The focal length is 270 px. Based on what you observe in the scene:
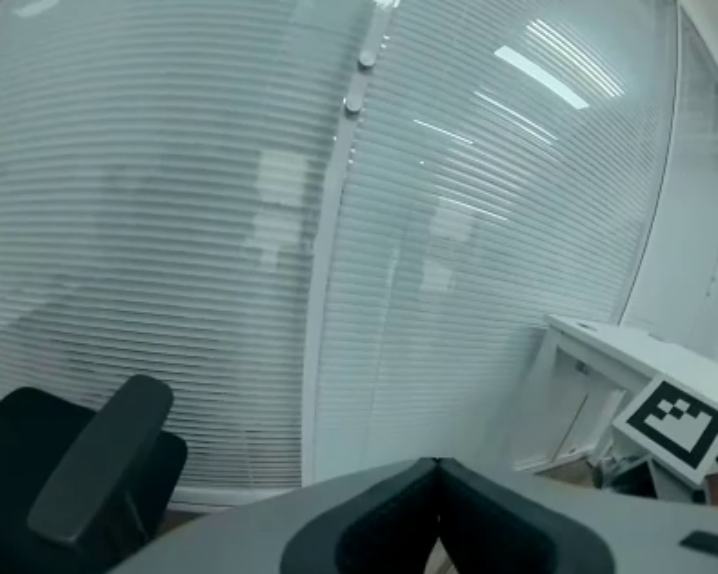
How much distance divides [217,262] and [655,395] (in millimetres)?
641

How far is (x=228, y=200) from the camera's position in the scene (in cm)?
51.5

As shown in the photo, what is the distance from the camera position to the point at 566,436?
0.847m

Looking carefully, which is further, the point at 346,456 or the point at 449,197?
the point at 346,456

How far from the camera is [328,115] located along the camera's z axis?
500 millimetres

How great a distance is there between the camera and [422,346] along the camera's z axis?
0.632 metres

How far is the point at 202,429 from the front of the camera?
1.999 ft

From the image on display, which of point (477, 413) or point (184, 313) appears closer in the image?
point (184, 313)

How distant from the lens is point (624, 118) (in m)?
0.549

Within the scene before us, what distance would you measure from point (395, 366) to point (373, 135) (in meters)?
0.502

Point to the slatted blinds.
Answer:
[173, 246]

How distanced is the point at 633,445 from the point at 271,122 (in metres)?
0.646

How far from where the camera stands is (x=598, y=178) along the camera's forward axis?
0.590 m

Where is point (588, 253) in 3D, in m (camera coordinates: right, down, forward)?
(0.671, -0.126, 0.643)

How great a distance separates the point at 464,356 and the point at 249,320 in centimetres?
51.8

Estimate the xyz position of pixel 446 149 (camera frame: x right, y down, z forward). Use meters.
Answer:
(0.169, -0.293, 0.534)

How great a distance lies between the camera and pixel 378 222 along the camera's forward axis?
555 millimetres

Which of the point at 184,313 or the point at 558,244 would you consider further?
the point at 558,244
